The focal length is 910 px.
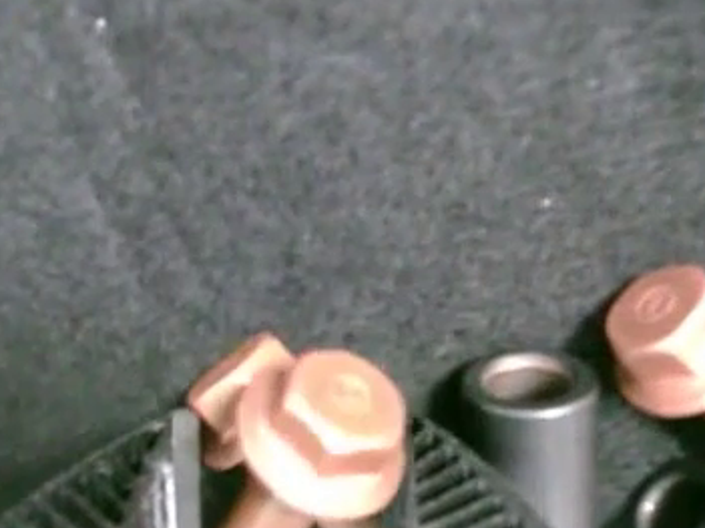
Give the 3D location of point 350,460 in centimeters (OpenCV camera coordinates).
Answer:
(0.0, 2.4, 11.0)

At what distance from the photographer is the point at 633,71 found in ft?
0.367

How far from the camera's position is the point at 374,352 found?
12.6 cm

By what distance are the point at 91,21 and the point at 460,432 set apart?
75mm

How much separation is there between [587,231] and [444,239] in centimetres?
1.8

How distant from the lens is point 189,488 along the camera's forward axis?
118 mm

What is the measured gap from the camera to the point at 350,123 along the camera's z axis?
0.111m

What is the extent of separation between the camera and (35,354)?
0.121 meters

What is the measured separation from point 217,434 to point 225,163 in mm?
37

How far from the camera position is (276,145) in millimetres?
112

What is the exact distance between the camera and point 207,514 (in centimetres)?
12.7

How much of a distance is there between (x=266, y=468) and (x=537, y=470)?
0.038 meters

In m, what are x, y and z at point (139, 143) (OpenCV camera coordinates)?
(-0.026, -0.015, 0.110)

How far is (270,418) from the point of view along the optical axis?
0.362ft

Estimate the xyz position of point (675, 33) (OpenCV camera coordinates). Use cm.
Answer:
(3.7, -2.7, 11.0)

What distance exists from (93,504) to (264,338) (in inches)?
1.28

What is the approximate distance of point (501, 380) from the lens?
4.97 inches
